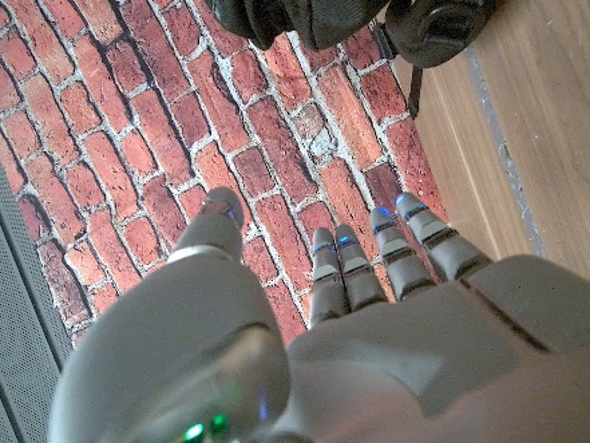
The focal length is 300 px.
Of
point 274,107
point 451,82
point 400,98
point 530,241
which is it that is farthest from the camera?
point 274,107

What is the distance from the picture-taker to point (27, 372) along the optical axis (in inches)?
49.16

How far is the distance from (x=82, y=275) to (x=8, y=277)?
91.3 cm

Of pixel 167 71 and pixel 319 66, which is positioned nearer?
pixel 319 66

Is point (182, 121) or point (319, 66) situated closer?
point (319, 66)

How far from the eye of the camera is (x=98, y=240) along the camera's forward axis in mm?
677

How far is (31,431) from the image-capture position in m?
1.20

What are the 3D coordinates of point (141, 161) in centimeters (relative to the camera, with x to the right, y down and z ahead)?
(-30.6, -11.1, 64.9)

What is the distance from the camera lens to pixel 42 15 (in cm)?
67.0

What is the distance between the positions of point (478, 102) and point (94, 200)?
0.72m

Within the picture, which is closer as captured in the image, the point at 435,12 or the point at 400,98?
the point at 435,12

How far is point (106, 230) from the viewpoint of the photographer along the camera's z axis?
673 millimetres

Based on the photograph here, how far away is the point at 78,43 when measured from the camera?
0.66m

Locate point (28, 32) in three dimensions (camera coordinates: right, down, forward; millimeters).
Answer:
(-529, -348, 683)

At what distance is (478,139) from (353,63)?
311 mm

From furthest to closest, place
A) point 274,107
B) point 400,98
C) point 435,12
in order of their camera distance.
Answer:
point 274,107 → point 400,98 → point 435,12

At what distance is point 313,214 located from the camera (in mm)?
572

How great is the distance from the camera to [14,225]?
1.38m

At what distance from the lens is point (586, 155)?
0.16m

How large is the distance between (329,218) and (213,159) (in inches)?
9.92

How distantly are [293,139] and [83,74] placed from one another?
1.473ft

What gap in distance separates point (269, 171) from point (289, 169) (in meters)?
0.04

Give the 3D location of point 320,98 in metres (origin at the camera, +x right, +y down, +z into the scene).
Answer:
(0.050, -0.206, 0.549)
